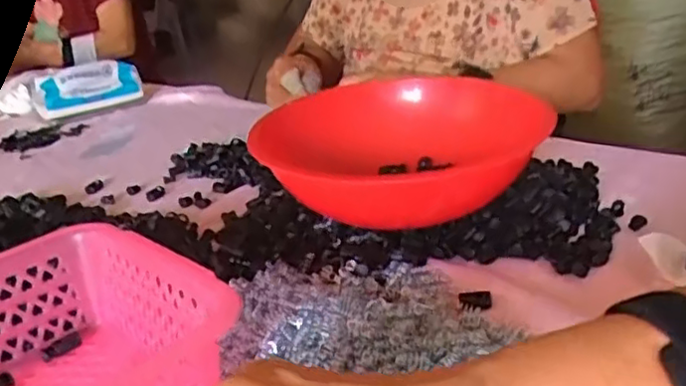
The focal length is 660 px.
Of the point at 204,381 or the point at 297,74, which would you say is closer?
the point at 204,381

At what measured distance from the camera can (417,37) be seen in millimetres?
918

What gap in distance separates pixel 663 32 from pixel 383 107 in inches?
50.94

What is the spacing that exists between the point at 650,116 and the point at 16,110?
56.99 inches

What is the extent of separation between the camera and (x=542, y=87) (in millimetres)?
874

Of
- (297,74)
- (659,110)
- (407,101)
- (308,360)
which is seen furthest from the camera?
(659,110)

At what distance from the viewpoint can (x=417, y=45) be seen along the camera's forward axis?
36.17 inches

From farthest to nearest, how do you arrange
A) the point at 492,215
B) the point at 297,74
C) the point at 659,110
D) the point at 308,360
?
the point at 659,110 → the point at 297,74 → the point at 492,215 → the point at 308,360

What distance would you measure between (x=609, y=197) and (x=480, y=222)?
0.147 metres

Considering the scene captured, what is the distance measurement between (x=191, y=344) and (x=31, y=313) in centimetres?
19.5

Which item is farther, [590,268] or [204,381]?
[590,268]

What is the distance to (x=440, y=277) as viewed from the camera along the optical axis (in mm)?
495

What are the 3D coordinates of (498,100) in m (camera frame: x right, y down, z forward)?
(0.137, -0.081, 0.579)

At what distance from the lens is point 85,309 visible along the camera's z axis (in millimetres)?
480

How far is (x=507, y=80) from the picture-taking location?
2.890 feet

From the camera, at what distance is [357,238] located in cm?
55.4

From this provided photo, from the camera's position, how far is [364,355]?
0.378 m

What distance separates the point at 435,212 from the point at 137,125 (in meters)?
0.638

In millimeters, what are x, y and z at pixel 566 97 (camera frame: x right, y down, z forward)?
(296, -126, 870)

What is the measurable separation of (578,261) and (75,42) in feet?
4.497

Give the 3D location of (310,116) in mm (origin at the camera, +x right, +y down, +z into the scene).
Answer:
(-31, -72, 625)

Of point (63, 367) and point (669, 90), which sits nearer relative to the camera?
point (63, 367)

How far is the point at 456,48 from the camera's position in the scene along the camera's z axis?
892mm
